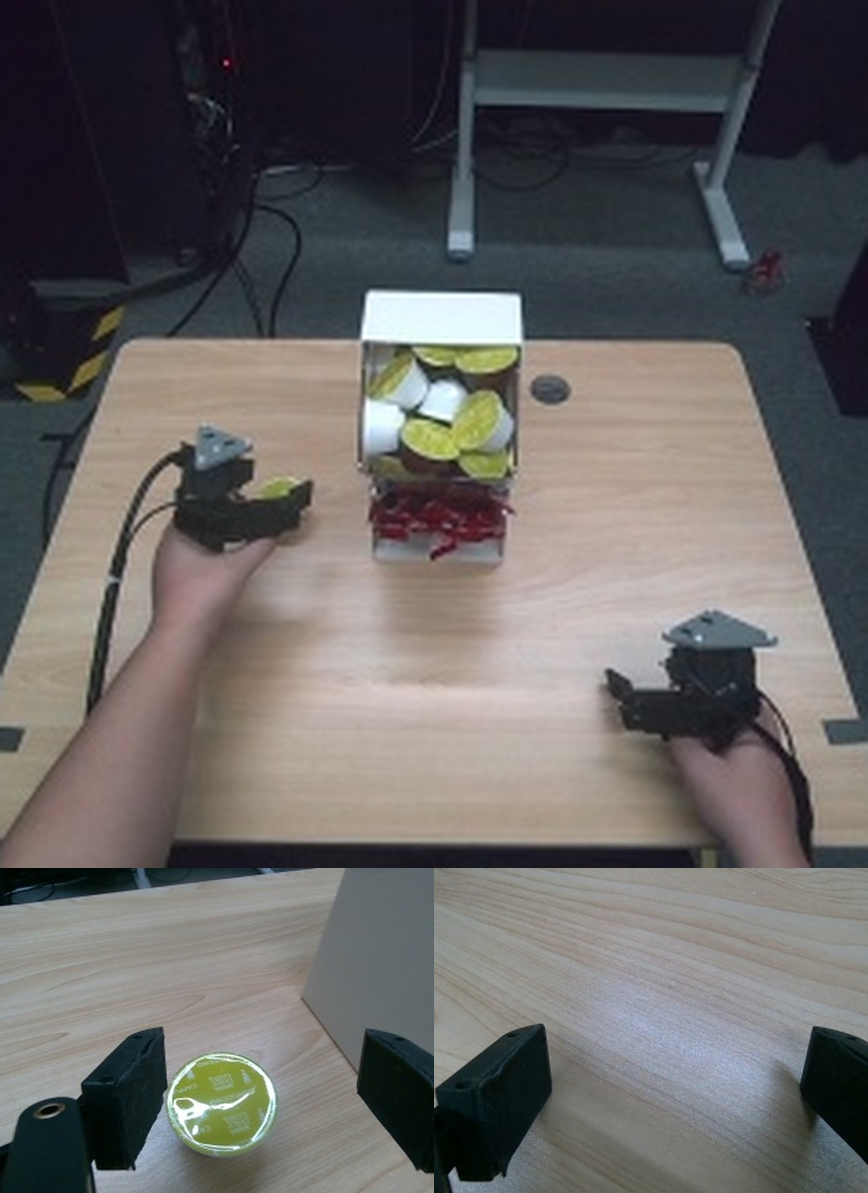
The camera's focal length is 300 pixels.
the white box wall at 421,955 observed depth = 12.7 cm
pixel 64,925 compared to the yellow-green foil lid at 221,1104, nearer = the yellow-green foil lid at 221,1104
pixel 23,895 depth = 144.8 cm
